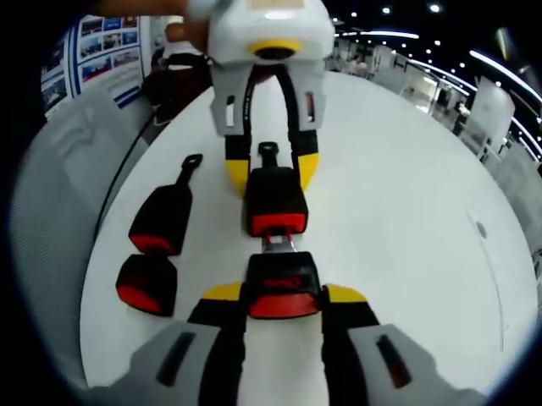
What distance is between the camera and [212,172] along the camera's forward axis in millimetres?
216

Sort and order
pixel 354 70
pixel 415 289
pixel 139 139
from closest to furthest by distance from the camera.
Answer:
pixel 415 289 < pixel 139 139 < pixel 354 70

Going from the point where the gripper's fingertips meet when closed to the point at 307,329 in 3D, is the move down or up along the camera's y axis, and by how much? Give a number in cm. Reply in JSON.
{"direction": "down", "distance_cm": 2.8}

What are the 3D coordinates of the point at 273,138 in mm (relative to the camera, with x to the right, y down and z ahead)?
(-5, -110, 273)

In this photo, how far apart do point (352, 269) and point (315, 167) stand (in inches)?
3.89

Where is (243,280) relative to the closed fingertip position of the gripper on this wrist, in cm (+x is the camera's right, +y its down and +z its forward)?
(-3.0, -0.3, 0.6)

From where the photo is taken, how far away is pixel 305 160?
15.7 centimetres

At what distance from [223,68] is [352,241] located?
0.599 feet

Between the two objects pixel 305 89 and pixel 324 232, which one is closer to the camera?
pixel 305 89

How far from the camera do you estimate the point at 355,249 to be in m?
0.15

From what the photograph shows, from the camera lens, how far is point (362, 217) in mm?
174

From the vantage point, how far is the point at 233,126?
0.13 meters

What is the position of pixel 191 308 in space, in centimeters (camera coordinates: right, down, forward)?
(-6.7, 8.0, 11.3)

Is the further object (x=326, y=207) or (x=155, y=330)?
(x=326, y=207)

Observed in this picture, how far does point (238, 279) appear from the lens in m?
0.13

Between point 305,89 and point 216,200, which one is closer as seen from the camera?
point 305,89

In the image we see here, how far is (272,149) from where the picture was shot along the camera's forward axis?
23.5cm

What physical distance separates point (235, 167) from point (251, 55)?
94 millimetres

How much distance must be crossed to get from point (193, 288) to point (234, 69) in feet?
0.57

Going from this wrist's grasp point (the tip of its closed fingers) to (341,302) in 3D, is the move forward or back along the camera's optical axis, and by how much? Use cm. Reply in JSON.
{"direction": "back", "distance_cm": 4.6}

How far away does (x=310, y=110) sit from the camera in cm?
13.5

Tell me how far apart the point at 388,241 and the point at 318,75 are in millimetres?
167

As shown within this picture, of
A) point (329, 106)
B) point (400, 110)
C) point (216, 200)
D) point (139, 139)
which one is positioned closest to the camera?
point (216, 200)

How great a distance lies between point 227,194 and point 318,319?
151 millimetres

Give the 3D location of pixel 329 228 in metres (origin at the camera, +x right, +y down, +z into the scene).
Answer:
(0.050, 0.021, 0.166)

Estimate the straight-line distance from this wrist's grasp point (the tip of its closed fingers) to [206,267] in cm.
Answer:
6.6

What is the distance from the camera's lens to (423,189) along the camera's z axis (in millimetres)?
211
